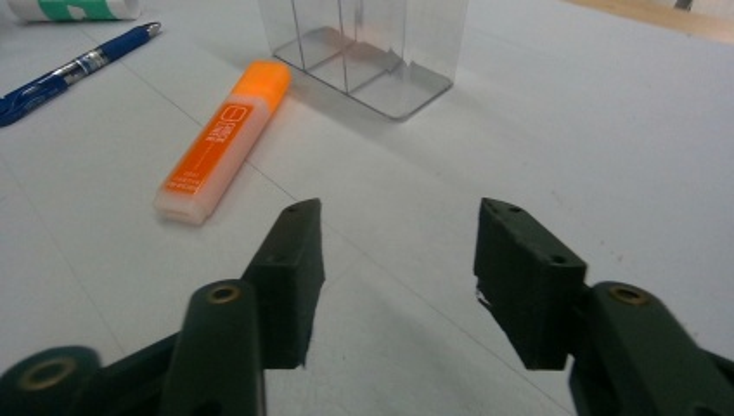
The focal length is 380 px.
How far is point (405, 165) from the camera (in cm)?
19.8
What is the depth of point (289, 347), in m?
0.08
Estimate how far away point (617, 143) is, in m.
0.20
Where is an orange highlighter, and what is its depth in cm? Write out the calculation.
Pixel: (222, 139)
Edge pixels: (205, 127), (246, 158)
Size in pixels = sqrt((246 - 205)**2 + (158 - 127)**2) = 51 px
Physical size ~ 2.7 cm
Distance = focal length * physical size / size in pixels = 380 * 2.7 / 51 = 20.1 cm
